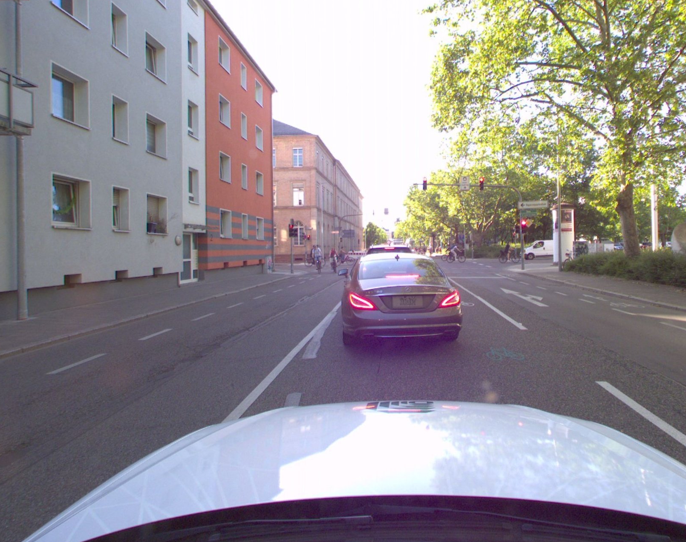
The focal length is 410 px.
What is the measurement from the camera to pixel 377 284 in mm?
5778

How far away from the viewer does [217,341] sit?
298 inches

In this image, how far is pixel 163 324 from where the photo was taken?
31.9ft

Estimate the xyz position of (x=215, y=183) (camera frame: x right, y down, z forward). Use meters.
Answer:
(-5.82, -4.09, 19.87)

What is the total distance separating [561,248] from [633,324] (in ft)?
68.8

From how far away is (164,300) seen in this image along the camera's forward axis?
13.6 metres

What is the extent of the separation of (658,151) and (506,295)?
9.79 metres

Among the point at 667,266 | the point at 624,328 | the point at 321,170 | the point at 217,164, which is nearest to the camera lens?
the point at 624,328

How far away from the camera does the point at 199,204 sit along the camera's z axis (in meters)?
18.5

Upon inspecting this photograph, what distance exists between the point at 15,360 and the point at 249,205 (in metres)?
17.8

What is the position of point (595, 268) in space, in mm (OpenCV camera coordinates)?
(11497, -100, 17586)

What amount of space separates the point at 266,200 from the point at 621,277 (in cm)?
2034

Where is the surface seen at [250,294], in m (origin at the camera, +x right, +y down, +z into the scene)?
(-3.26, 0.78, 15.60)

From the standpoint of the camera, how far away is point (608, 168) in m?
15.0

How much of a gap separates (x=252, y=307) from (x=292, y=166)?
35.8 m

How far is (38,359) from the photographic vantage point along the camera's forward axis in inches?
278

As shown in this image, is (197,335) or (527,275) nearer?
(197,335)

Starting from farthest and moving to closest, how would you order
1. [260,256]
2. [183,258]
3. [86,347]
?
[260,256] > [183,258] > [86,347]

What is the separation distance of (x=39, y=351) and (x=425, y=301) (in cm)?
647

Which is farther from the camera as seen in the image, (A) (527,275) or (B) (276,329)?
(A) (527,275)

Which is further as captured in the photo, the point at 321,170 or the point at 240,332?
the point at 321,170

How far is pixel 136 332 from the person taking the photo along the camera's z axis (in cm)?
902

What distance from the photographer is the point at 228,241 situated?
2136 centimetres
